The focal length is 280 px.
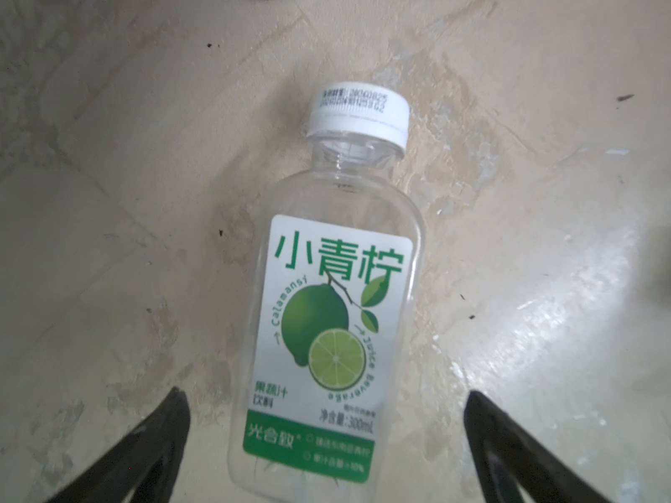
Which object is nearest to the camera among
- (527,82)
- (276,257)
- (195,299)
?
(276,257)

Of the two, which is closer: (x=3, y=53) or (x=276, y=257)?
(x=276, y=257)

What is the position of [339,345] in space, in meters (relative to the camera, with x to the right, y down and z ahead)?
(0.001, 0.033, 0.109)

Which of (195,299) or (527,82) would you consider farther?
(195,299)

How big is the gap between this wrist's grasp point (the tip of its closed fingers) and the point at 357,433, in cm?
2.7

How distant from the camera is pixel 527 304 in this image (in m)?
0.142

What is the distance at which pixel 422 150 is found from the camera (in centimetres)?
13.7

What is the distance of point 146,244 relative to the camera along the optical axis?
0.152 meters

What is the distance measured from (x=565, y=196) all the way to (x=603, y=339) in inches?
2.66

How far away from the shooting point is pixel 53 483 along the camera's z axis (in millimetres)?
175

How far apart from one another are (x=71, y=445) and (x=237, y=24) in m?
0.248

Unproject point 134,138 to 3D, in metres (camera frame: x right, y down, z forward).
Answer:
(-0.108, -0.057, 0.146)

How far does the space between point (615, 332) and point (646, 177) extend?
6.8 cm

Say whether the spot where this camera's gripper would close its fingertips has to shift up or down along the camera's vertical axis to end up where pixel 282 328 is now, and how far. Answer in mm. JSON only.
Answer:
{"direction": "up", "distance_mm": 20}

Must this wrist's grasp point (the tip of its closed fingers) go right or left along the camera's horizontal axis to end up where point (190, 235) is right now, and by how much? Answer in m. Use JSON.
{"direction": "left", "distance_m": 0.075}

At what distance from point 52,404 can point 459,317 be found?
0.798ft

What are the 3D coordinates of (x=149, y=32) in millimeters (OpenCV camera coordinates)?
(-96, -106, 139)

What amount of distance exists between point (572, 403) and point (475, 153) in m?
0.126

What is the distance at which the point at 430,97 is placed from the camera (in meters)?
0.134

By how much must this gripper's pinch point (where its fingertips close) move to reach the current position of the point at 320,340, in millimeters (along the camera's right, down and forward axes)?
(-2, -16, 14)

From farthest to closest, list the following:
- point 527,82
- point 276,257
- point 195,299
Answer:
point 195,299, point 527,82, point 276,257

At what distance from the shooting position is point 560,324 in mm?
142

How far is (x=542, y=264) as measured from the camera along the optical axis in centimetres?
13.9

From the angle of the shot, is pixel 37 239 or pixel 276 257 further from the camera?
pixel 37 239

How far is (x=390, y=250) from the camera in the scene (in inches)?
3.98

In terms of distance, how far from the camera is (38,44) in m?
0.143

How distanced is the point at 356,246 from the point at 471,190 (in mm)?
73
